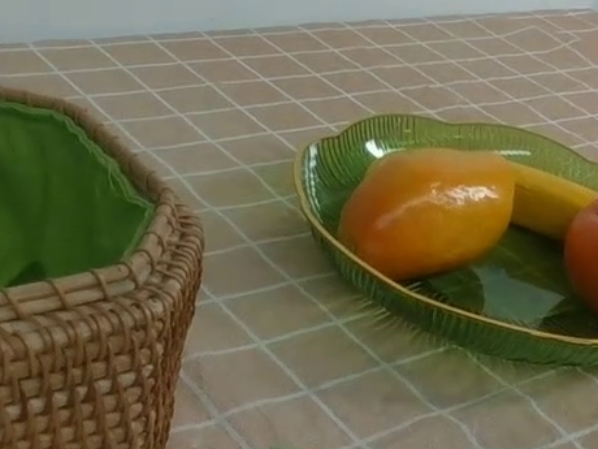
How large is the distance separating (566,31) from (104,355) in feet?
2.559

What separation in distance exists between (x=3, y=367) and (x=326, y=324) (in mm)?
241

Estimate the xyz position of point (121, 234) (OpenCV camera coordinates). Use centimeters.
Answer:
(-6.4, 0.4, 42.8)

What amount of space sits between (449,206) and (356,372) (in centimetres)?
11.2

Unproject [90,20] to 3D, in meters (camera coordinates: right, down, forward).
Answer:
(-0.146, -0.143, 0.818)

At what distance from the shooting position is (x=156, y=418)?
1.274 ft

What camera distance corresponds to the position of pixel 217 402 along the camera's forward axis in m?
0.491

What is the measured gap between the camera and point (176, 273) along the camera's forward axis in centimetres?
38.1

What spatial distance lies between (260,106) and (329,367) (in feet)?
0.926

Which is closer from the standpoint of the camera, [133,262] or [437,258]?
[133,262]

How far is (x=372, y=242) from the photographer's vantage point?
1.920ft

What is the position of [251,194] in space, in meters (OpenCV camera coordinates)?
(-0.026, -0.017, 0.656)

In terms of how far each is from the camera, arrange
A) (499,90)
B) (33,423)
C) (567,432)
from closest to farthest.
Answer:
(33,423)
(567,432)
(499,90)

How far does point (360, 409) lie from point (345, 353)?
4.0cm

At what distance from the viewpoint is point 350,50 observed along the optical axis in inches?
35.28

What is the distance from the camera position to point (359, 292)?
0.578 m

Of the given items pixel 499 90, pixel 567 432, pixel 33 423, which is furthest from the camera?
pixel 499 90

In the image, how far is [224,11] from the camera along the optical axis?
87.7cm

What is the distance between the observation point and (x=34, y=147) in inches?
18.16

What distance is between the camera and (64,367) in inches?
13.73

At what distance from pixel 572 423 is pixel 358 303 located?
0.117 metres

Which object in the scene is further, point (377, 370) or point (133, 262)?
point (377, 370)
